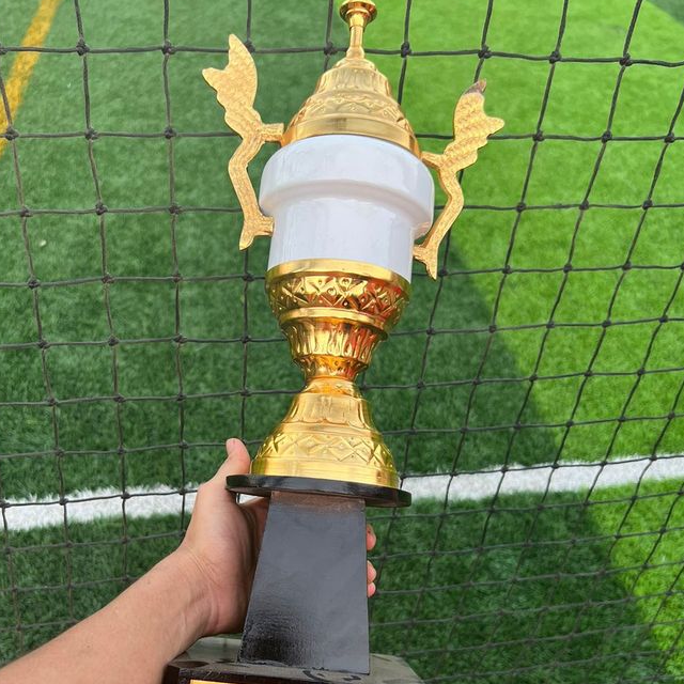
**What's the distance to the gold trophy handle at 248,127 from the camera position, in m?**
0.713

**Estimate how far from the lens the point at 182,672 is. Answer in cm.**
66.2

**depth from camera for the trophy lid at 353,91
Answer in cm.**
70.1

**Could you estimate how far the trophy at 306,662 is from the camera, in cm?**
69.0

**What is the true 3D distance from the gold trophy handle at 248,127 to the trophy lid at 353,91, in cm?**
7.0

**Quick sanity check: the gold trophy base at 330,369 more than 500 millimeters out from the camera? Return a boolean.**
true

